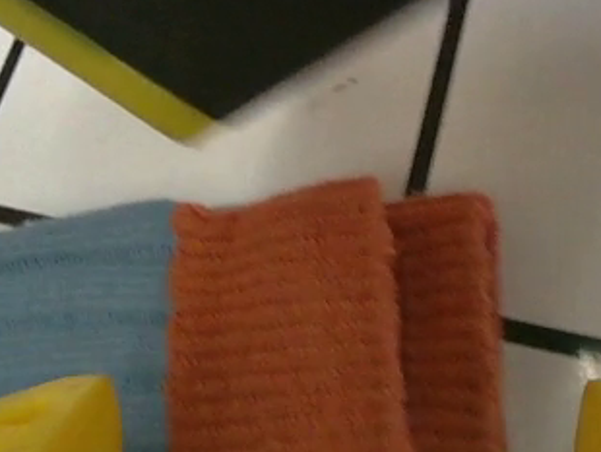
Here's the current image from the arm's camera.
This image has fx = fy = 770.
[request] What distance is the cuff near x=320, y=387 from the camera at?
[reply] about 5in
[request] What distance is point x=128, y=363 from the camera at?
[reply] about 5in
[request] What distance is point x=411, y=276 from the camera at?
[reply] about 5in
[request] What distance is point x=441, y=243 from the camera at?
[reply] about 5in
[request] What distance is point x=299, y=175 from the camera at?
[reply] about 6in
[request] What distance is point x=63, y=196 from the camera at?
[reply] about 6in
